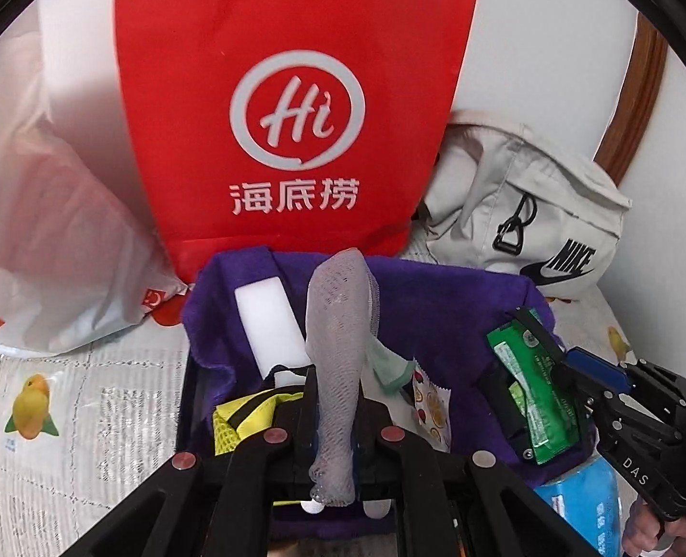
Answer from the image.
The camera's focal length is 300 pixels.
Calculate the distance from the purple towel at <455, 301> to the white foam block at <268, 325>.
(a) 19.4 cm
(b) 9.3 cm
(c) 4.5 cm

a

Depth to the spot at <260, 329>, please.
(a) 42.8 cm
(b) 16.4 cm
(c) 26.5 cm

b

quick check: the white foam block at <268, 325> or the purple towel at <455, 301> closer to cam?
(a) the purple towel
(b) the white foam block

b

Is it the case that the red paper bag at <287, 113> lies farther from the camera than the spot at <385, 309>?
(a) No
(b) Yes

a

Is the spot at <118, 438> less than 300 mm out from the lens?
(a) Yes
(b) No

a

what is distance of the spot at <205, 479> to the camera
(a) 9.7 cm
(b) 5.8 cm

b

